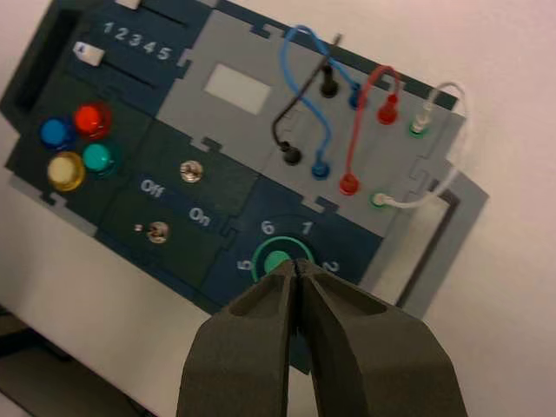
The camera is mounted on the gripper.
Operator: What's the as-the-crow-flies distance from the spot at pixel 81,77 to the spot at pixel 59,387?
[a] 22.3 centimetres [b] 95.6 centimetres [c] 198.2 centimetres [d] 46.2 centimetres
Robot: [d] 46.2 centimetres
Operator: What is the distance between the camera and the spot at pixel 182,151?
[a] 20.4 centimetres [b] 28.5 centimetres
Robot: [b] 28.5 centimetres
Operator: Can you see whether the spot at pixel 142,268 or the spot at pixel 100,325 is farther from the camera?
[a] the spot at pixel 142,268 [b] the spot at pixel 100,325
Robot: [b] the spot at pixel 100,325
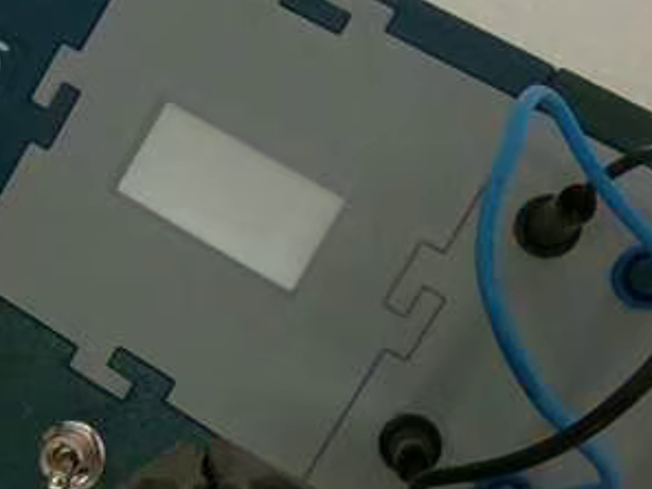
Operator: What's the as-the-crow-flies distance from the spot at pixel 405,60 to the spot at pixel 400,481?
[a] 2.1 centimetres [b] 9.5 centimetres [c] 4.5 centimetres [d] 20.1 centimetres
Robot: [b] 9.5 centimetres
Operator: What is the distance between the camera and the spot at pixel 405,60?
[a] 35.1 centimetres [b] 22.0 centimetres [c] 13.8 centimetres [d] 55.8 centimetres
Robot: [b] 22.0 centimetres
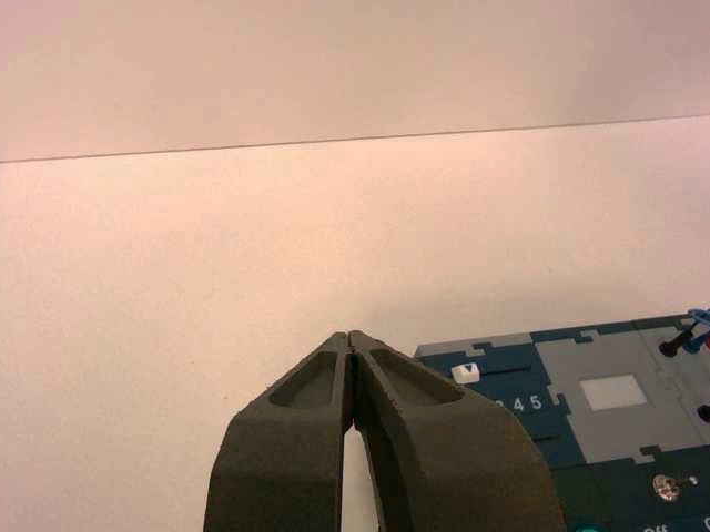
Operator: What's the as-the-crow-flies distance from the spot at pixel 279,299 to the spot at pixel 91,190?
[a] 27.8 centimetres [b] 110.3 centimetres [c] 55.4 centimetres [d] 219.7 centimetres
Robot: [a] 27.8 centimetres
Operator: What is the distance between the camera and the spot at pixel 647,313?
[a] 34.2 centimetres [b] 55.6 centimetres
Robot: [b] 55.6 centimetres
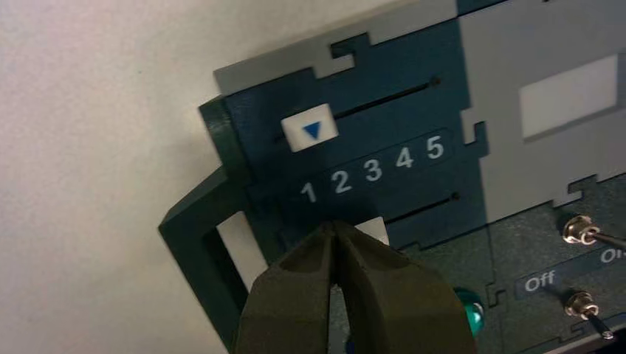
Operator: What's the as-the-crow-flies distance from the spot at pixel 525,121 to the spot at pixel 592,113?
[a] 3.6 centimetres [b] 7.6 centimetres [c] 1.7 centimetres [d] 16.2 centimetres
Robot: [a] 3.6 centimetres
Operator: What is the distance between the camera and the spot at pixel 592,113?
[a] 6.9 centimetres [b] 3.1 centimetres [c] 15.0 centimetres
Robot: [c] 15.0 centimetres
